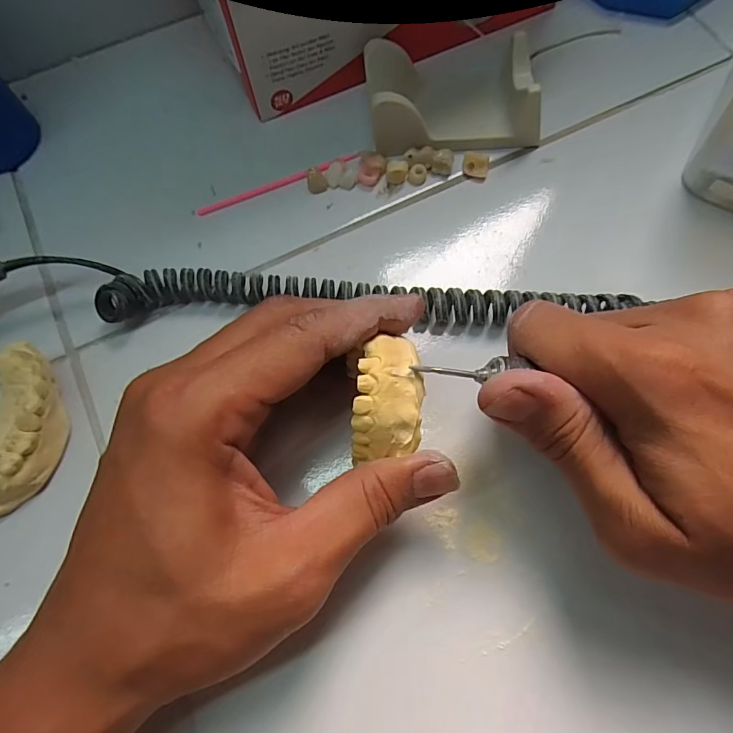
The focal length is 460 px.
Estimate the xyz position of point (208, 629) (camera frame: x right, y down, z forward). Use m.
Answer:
(-0.044, 0.073, 0.126)

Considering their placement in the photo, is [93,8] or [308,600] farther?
[93,8]

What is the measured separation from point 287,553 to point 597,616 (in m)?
0.127

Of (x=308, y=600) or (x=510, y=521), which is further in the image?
(x=510, y=521)

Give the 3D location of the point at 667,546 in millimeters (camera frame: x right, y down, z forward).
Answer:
(85, 51, 129)

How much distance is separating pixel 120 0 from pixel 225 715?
479 millimetres

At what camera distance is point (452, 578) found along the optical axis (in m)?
0.185

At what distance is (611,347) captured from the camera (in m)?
0.139

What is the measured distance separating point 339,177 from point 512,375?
157 millimetres

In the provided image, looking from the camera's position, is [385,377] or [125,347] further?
[125,347]

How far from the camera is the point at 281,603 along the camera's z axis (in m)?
0.130

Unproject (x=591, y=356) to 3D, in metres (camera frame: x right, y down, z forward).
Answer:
(0.070, -0.003, 0.142)

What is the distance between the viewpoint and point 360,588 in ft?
0.609

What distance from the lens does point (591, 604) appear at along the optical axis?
0.585ft

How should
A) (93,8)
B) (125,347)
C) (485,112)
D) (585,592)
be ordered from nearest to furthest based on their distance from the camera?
1. (585,592)
2. (125,347)
3. (485,112)
4. (93,8)

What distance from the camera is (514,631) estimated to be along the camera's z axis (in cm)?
17.8

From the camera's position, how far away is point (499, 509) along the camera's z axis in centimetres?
19.1

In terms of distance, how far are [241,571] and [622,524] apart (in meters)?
0.112

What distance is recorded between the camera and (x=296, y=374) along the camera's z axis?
149 millimetres

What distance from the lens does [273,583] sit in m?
0.130

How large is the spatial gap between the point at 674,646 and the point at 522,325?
0.136 meters

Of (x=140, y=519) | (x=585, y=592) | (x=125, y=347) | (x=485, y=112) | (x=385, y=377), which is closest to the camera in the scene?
(x=140, y=519)

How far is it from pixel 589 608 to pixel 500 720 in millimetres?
52
